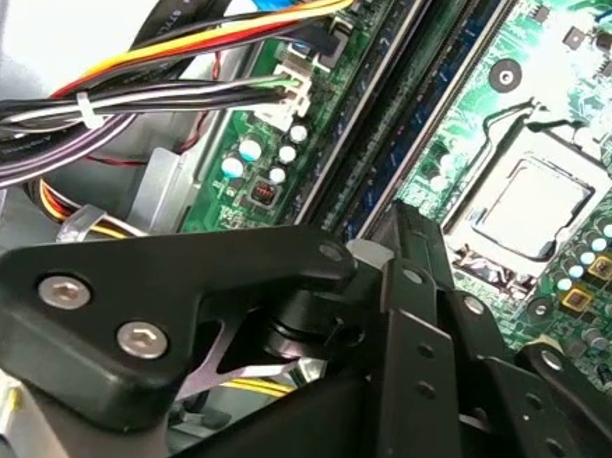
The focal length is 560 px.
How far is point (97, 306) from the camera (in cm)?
7.6
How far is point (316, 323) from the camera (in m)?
0.116
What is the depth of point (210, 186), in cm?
21.6
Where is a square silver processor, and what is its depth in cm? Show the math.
Pixel: (534, 194)
Edge pixels: (470, 273), (571, 145)
Span in pixels = sqrt((571 - 470)^2 + (273 - 145)^2) = 163 px
Real span: about 6.4 cm
Depth = focal length * real span / span in pixels = 560 * 6.4 / 163 = 22.0 cm
